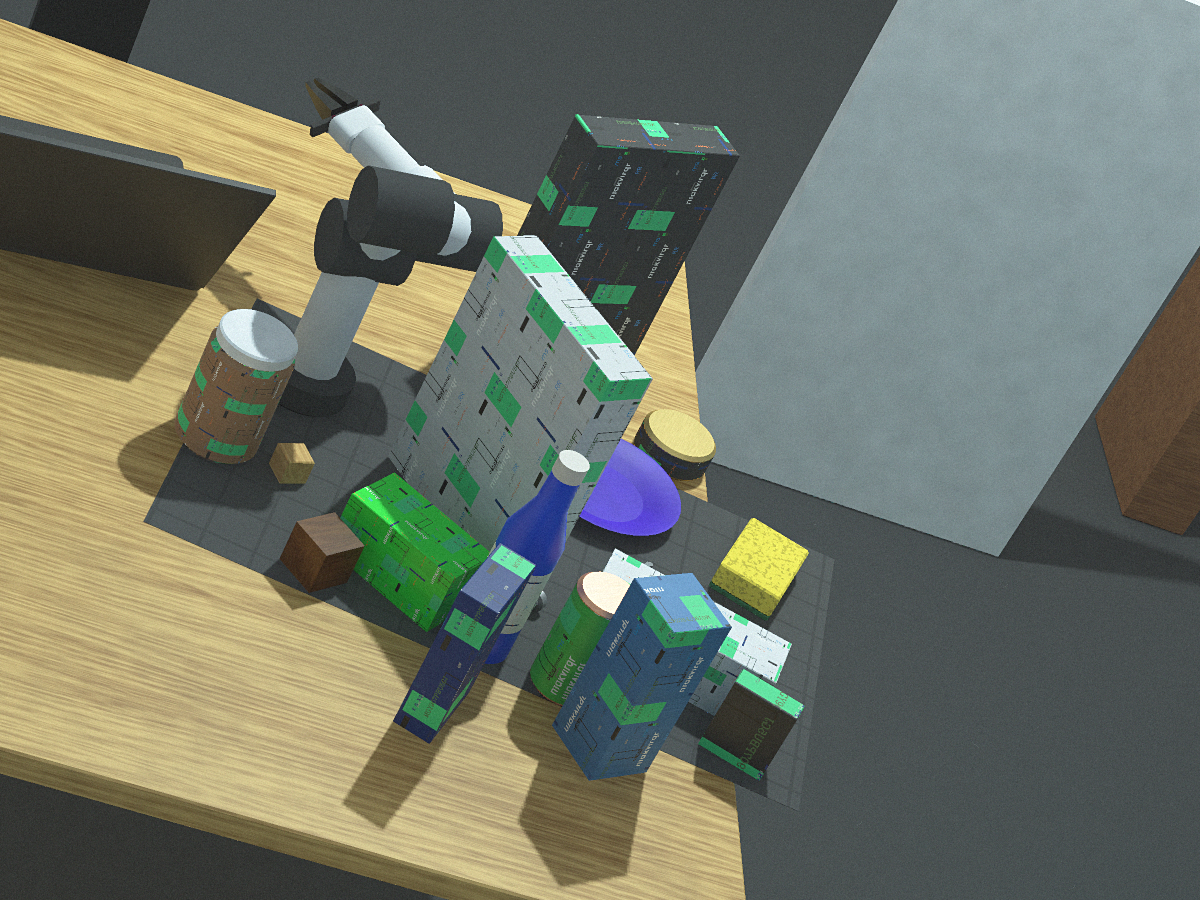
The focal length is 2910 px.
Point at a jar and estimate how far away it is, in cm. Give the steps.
Location: (236, 386)
Edge pixels: (206, 459), (267, 314)
Size in pixels = √((267 - 206)² + (459 - 314)²) = 157 px
Real size ≈ 15.1 cm
Distance = focal length × real size / size in pixels = 2910 × 15.1 / 157 = 279.9 cm
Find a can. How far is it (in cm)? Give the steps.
Location: (576, 634)
Edge pixels: (541, 694), (608, 573)
Size in pixels = √((608 - 541)² + (694 - 573)²) = 138 px
Real size ≈ 13.2 cm
Distance = focal length × real size / size in pixels = 2910 × 13.2 / 138 = 278.3 cm
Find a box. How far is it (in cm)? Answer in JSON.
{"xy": [628, 210], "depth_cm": 306.3}
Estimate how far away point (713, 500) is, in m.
4.394
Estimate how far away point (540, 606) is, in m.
2.818
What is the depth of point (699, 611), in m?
2.602
